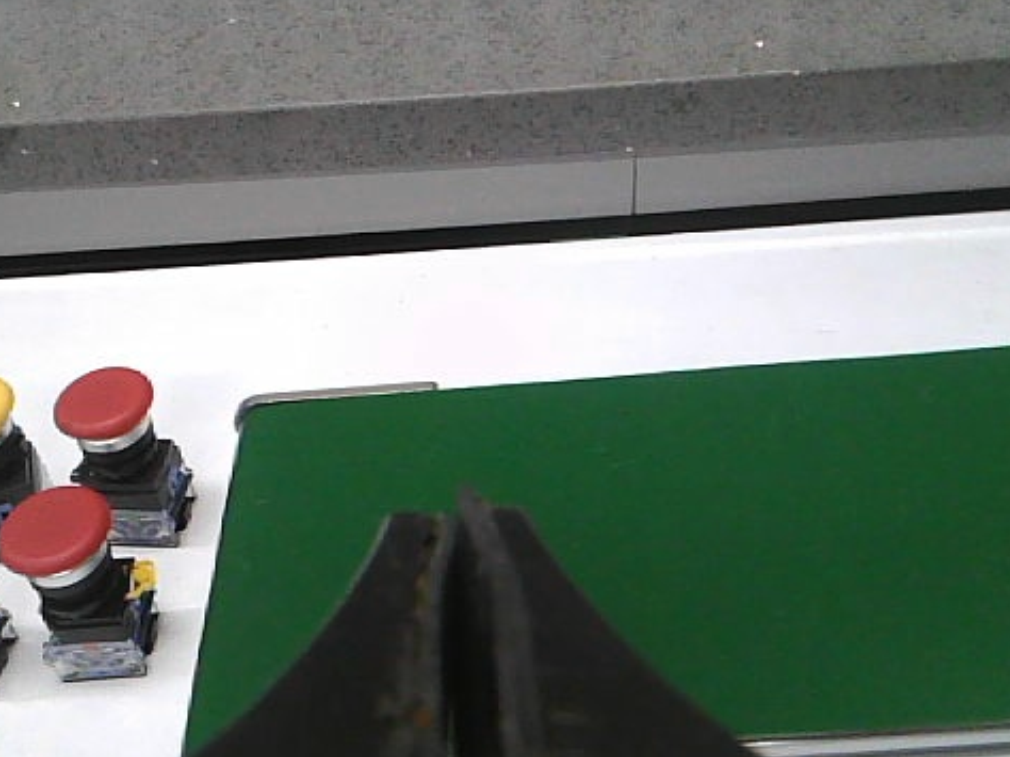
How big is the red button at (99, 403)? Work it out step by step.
Real size ~ 3.7 cm
Endpoints: (55, 410), (152, 396)
Size in pixels = sqrt((152 - 55)**2 + (410 - 396)**2) = 98 px
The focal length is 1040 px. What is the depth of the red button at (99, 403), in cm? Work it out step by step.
Distance = focal length * real size / size in pixels = 1040 * 3.7 / 98 = 39.3 cm
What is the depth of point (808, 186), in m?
0.58
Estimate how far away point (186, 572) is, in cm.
43.5
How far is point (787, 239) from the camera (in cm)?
57.4
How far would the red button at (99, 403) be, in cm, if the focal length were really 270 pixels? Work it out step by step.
Distance = focal length * real size / size in pixels = 270 * 3.7 / 98 = 10.2 cm
